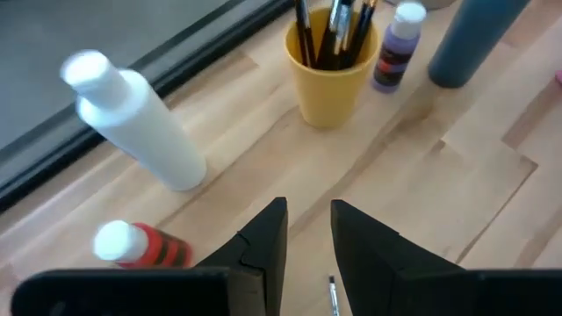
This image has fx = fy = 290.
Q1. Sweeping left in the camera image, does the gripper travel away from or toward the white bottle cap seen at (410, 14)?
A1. Away from.

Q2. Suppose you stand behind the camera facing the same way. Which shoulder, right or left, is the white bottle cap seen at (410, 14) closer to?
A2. Right.

